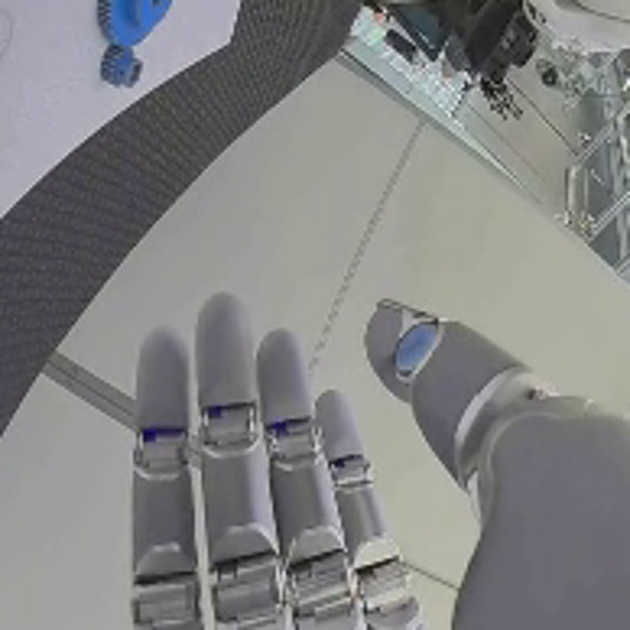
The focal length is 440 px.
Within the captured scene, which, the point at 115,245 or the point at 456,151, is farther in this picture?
the point at 456,151

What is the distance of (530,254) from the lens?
1286 millimetres

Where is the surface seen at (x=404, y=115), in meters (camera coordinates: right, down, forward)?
(0.248, -0.512, 1.368)

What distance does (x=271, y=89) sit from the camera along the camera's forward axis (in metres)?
0.605

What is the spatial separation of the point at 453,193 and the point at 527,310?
37.9 cm

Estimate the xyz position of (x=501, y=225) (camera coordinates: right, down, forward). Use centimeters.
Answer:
(56.0, -24.5, 130.4)

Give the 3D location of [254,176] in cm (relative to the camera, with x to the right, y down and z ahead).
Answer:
(-19.6, -34.6, 142.1)

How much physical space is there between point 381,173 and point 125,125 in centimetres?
111.2

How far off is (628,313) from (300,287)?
1077mm

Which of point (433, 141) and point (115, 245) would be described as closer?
point (115, 245)

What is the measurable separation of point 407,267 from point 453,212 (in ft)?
0.648

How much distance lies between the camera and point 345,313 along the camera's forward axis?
138.7 cm

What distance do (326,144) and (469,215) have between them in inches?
18.75

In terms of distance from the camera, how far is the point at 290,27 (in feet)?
1.755

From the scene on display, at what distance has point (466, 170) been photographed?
1.328 metres

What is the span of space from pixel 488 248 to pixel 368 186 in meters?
0.402

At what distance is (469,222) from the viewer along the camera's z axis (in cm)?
132.5

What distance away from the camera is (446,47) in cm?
180.3

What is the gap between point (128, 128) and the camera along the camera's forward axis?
35.0 cm

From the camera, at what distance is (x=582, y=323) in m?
1.249
